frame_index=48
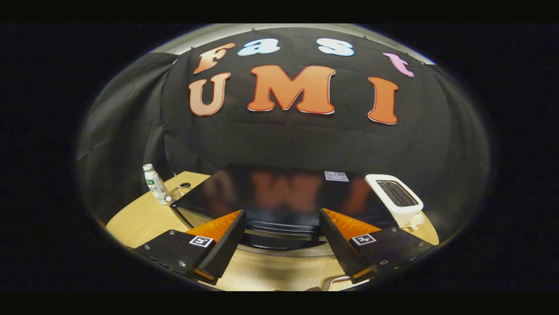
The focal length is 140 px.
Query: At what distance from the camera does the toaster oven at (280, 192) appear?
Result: 254 millimetres
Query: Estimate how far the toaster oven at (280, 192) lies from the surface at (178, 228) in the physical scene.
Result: 350 millimetres
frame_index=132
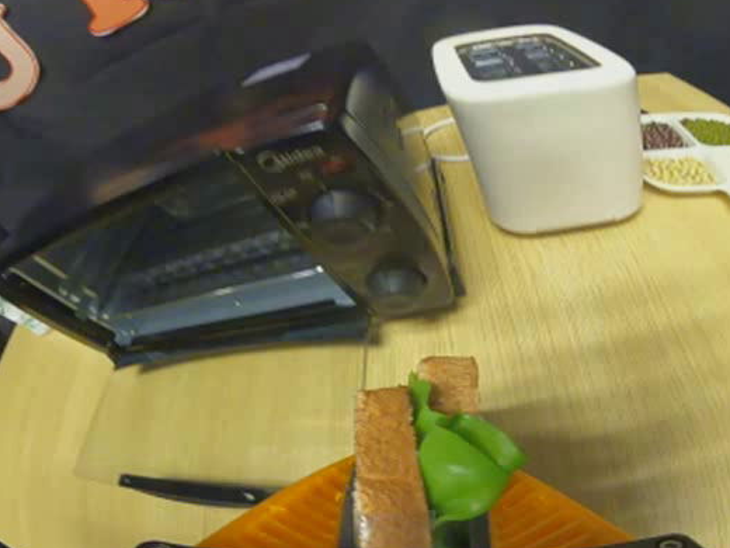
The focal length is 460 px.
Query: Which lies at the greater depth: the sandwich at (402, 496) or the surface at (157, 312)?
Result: the surface at (157, 312)
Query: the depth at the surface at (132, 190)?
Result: 220 millimetres
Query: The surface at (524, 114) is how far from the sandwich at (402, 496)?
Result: 220 millimetres
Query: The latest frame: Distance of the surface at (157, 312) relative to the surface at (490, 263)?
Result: 296 millimetres
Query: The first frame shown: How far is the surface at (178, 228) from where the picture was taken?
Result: 296 millimetres
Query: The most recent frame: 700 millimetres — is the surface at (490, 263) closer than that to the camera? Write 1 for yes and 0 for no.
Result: 1
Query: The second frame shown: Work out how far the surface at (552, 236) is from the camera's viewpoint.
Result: 298 millimetres
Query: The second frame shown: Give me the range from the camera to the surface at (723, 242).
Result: 236 millimetres
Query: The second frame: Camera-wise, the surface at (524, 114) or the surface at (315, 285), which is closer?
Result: the surface at (524, 114)
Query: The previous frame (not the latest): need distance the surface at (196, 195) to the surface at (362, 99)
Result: 676 millimetres
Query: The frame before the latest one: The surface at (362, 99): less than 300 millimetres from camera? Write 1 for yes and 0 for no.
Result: 0
